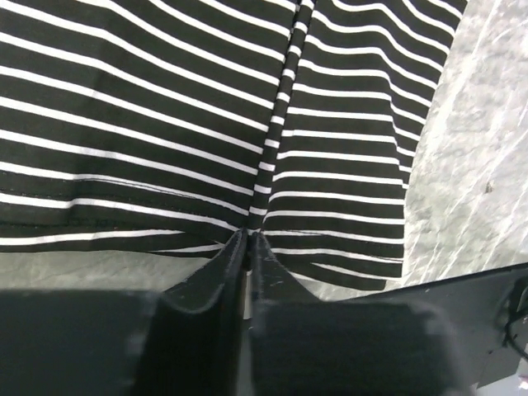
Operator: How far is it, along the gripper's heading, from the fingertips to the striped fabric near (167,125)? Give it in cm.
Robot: About 2.4 cm.
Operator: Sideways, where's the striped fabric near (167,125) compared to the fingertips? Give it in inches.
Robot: Close to 1.3 in to the left.
